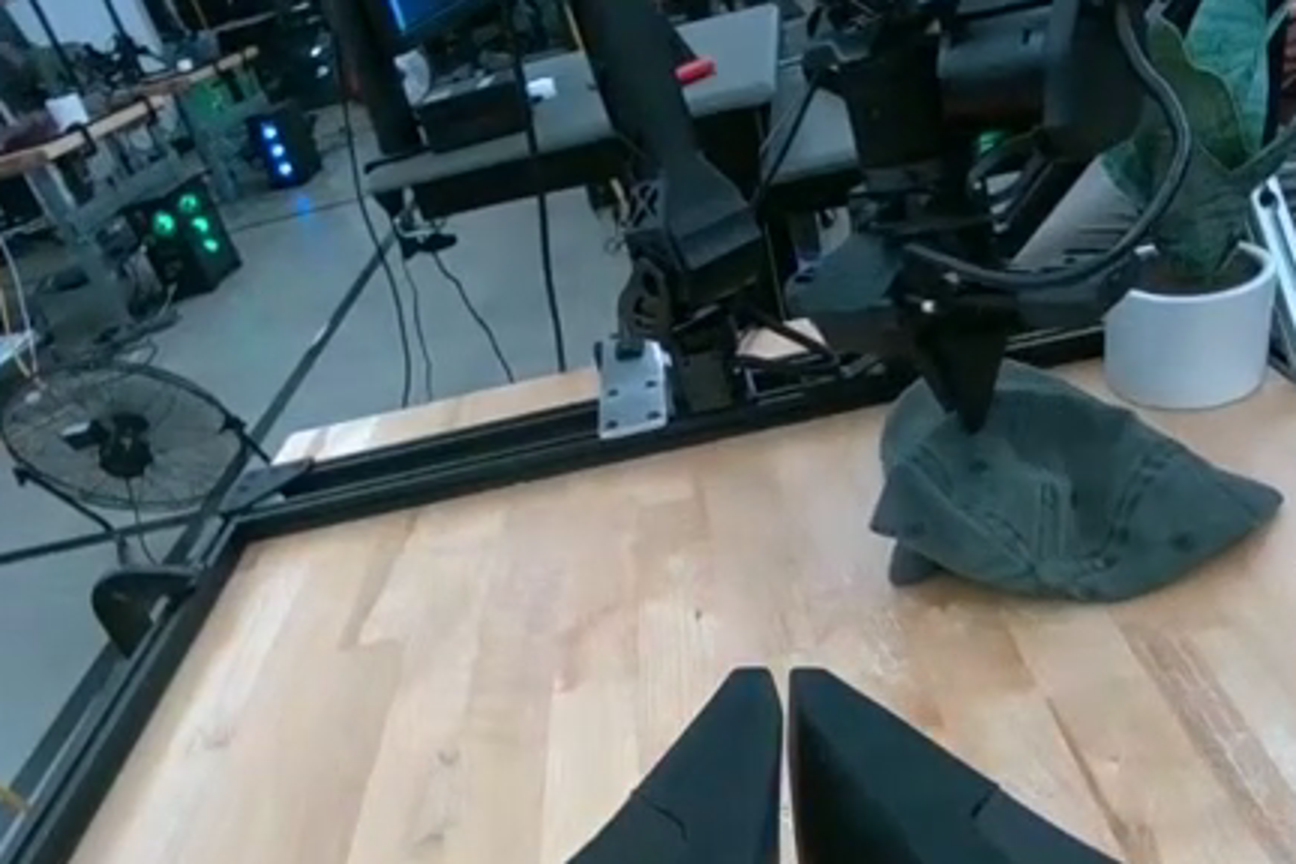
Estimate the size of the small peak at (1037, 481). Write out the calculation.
Actual size ≈ 20.2 cm
Endpoints: (884, 461), (1276, 513)
Size in the image = √((1276 − 884)² + (513 − 461)²) = 395 px
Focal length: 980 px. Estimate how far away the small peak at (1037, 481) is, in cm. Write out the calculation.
Distance from the camera = focal length × actual size ÷ size in the image = 980 × 20.2 ÷ 395 = 50.1 cm
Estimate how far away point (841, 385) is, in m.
0.697
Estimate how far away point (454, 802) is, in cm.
46.7
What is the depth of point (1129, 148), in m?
0.544
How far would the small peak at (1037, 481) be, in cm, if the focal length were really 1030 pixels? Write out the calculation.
Distance from the camera = focal length × actual size ÷ size in the image = 1030 × 20.2 ÷ 395 = 52.7 cm
